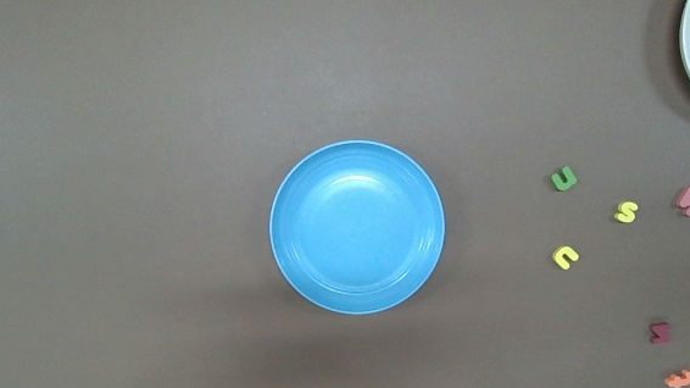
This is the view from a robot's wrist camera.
Prompt: Set the gripper width for the round mid-blue plate at 356,212: how wide is it in meters?
Response: 0.196 m

Prompt: Range to the round mid-blue plate at 356,212 in meters?
Response: 0.549 m

